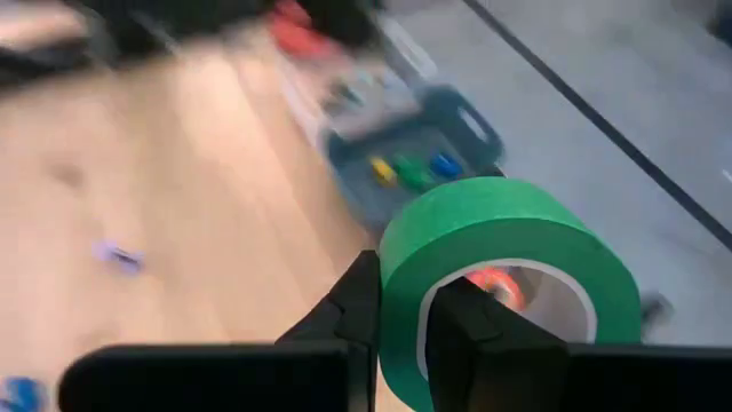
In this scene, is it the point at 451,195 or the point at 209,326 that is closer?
the point at 451,195

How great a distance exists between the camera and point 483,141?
480 mm

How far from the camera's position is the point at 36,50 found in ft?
1.859

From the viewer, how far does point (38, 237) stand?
45.1 cm

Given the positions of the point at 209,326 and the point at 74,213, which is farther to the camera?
the point at 74,213

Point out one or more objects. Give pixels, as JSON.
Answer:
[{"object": "green tape ring", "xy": [510, 285]}]

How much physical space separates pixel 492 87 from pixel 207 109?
59.36 inches

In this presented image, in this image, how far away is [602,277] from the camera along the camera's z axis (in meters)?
0.086

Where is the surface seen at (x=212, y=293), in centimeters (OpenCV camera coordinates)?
(-17.8, 10.4, 43.0)

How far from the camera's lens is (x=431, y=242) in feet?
0.266

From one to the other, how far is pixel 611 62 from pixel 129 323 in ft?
7.477

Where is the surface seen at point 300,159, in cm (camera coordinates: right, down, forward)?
(-9.2, -6.3, 52.4)

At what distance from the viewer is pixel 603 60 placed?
188.1cm

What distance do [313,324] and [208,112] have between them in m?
0.566

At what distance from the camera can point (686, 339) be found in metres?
1.233

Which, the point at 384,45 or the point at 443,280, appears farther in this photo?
the point at 384,45

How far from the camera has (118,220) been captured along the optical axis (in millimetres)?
467

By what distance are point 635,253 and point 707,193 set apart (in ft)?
1.594
